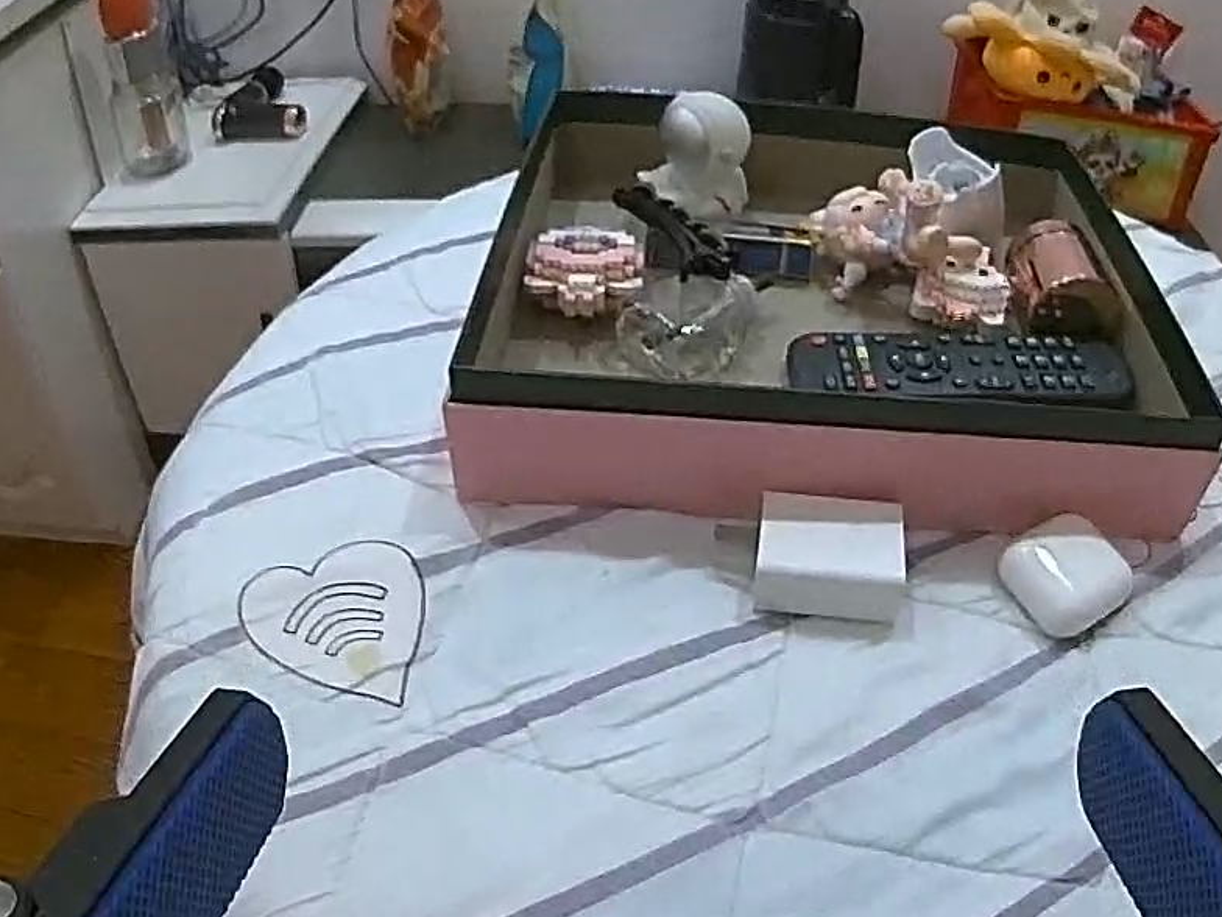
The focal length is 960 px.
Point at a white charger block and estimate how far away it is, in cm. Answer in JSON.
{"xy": [833, 555], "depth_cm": 31.2}
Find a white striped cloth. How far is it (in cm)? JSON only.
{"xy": [773, 875], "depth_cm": 24.5}
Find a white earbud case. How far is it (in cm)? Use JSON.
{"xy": [1062, 576], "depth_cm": 31.1}
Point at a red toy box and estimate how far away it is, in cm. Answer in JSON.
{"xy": [1104, 128], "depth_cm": 109.1}
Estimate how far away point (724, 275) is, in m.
0.40
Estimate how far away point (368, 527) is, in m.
0.33
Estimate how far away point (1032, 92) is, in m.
1.05
